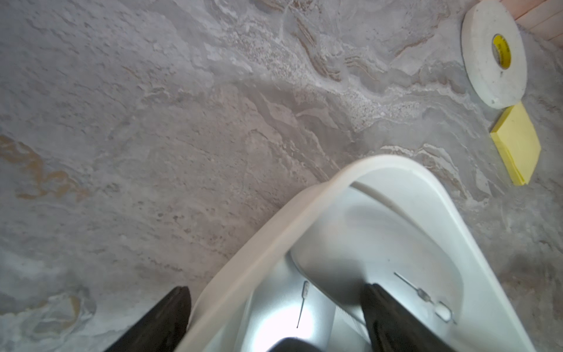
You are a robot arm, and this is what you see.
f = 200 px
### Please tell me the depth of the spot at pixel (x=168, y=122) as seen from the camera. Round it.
Around 12 cm

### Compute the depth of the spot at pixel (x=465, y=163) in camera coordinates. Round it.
Around 22 cm

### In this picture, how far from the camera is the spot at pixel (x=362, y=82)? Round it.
Around 17 cm

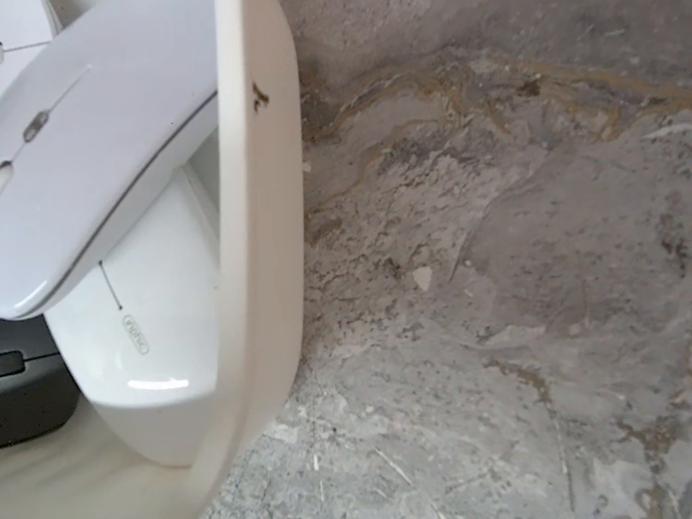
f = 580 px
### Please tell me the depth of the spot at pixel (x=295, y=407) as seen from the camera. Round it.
Around 17 cm

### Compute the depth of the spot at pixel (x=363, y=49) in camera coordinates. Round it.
Around 17 cm

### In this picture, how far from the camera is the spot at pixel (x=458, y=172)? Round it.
Around 16 cm

